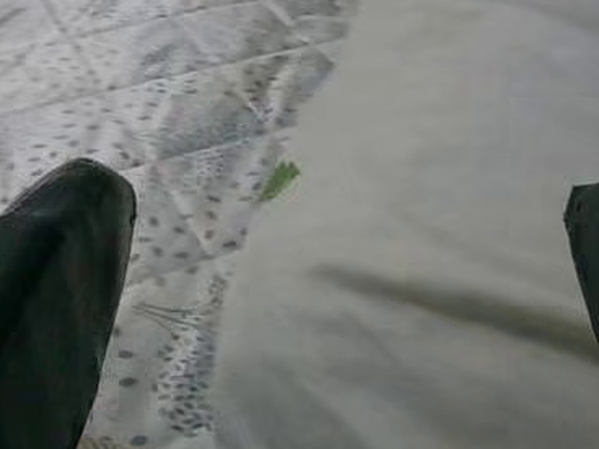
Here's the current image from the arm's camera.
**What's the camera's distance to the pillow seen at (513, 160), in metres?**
roughly 0.268 m

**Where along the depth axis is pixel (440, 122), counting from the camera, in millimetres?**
roughly 297 mm

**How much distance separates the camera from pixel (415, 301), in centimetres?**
roughly 25.0 cm

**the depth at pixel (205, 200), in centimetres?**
roughly 46.4 cm

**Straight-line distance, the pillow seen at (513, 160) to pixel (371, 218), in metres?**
roughly 0.062 m

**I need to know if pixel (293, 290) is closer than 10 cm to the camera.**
no

